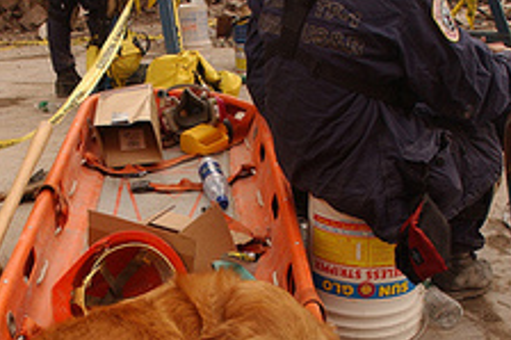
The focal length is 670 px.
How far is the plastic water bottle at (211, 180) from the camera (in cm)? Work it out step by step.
Edge pixels: (209, 157), (223, 210)
Real span ≈ 36.4 cm
Span in the image = sqrt((223 - 209)^2 + (210 - 157)^2) = 55 px
Distance = focal length * real span / span in the image = 670 * 36.4 / 55 = 443.4 cm
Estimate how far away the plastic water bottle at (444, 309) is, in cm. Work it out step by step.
Edge pixels: (432, 284), (432, 326)
Real span ≈ 23.7 cm
Span in the image = 326 - 284 = 42 px
Distance = focal length * real span / span in the image = 670 * 23.7 / 42 = 378.1 cm
